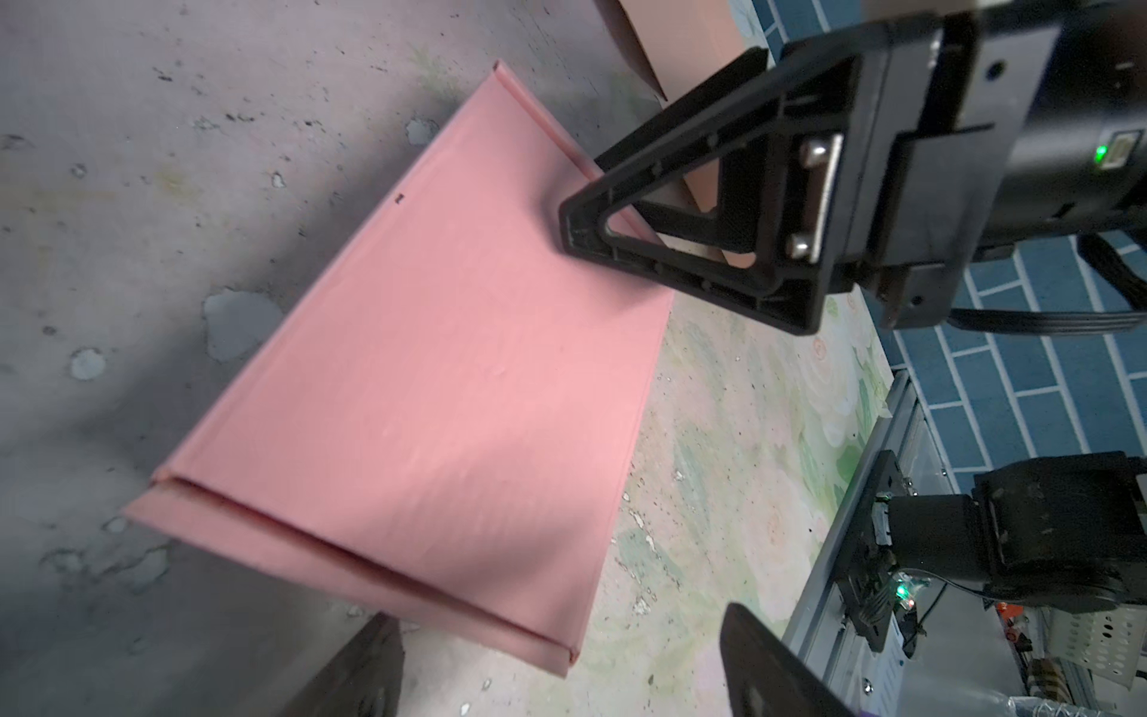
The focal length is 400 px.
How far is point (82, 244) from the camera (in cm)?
10.1
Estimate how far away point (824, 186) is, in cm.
9.8
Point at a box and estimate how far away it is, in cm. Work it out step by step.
Pixel: (434, 383)
Edge pixels: (311, 286), (611, 537)
Size in pixels = √((611 − 311)² + (537 − 286)²) = 391 px
Physical size ≈ 10.1 cm
Depth = focal length × physical size / size in pixels = 400 × 10.1 / 391 = 10.3 cm
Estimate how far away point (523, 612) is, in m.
0.101
